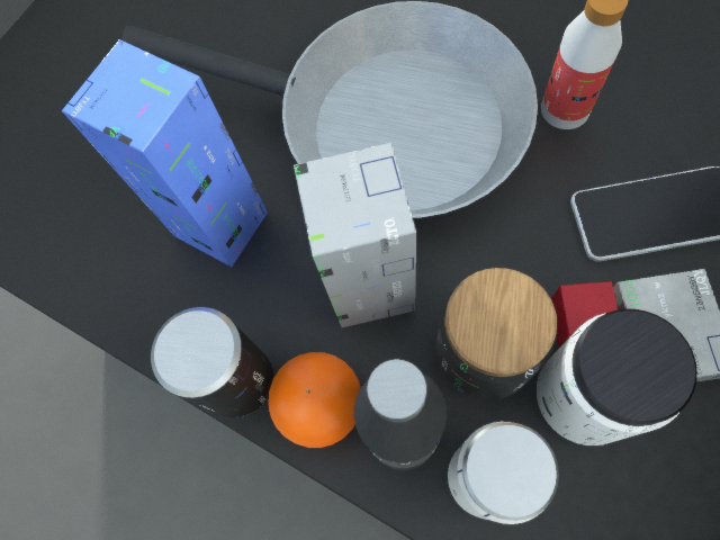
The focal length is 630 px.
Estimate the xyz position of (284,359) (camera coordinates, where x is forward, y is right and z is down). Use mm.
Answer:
(569, -68, 80)

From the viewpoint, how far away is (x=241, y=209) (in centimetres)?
56.5

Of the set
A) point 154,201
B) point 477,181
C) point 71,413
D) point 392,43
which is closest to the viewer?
point 154,201

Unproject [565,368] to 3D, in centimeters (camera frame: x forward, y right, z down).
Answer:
(43.6, 14.1, 6.8)

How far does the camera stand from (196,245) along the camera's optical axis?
60.1 centimetres

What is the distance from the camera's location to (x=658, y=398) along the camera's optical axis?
0.405 m

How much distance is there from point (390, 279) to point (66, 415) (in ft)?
3.124

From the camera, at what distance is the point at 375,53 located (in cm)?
66.6

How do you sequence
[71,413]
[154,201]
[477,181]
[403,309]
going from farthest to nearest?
1. [71,413]
2. [477,181]
3. [403,309]
4. [154,201]

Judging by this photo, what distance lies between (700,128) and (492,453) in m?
0.418

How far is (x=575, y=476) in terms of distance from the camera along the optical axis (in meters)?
0.517

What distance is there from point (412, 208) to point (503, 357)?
206mm

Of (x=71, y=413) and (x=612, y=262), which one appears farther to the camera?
(x=71, y=413)

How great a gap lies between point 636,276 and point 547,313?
16.5 cm

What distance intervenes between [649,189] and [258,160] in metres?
0.378

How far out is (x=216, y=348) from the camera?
1.477 feet

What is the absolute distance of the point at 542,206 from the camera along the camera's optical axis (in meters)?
0.600

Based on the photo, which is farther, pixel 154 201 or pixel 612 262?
pixel 612 262

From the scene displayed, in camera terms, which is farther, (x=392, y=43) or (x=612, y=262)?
(x=392, y=43)

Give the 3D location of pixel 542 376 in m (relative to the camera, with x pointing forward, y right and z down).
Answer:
(0.516, 0.149, 0.087)

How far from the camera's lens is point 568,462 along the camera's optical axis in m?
0.520

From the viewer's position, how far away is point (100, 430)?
1.177 metres

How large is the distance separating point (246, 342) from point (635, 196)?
1.240 ft
